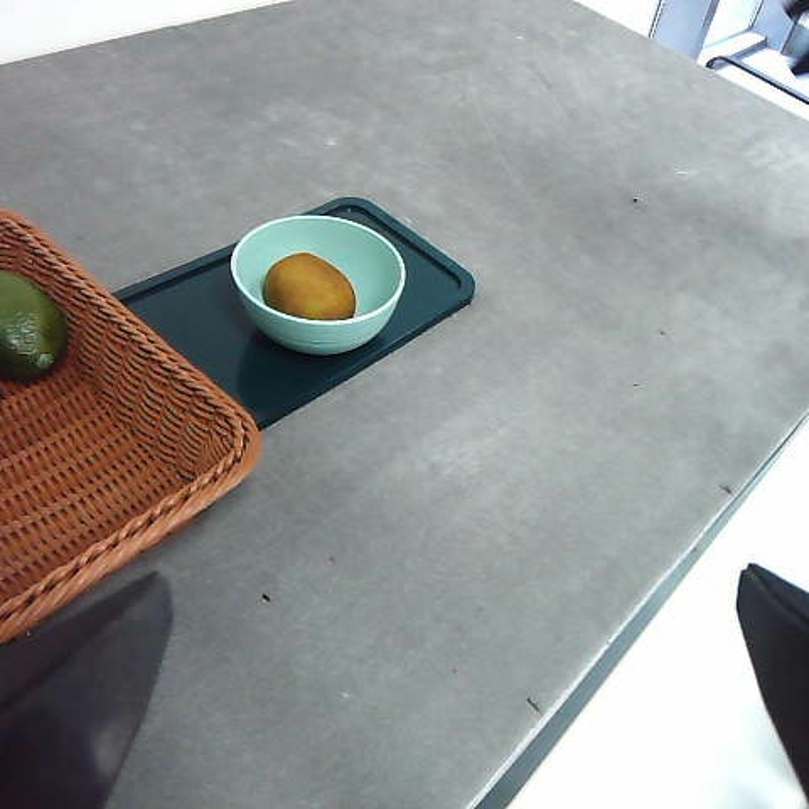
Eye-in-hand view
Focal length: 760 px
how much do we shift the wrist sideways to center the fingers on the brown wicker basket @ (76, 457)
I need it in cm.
22.9 centimetres left.
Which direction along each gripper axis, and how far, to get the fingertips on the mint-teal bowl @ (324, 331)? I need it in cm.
9.2 centimetres left, 6.4 centimetres down and 40.0 centimetres forward.
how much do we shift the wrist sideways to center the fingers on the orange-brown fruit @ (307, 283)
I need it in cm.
10.6 centimetres left.
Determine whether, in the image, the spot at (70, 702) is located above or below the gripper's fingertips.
Below.
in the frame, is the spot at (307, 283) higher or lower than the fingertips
Higher.
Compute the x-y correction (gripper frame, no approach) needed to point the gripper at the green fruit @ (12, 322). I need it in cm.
26.5 centimetres left and 4.3 centimetres down.
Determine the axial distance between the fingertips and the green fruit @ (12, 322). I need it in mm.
339 millimetres.
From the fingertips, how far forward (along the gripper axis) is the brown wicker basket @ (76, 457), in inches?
12.4 inches.
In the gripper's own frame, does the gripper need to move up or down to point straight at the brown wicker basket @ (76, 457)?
Down.
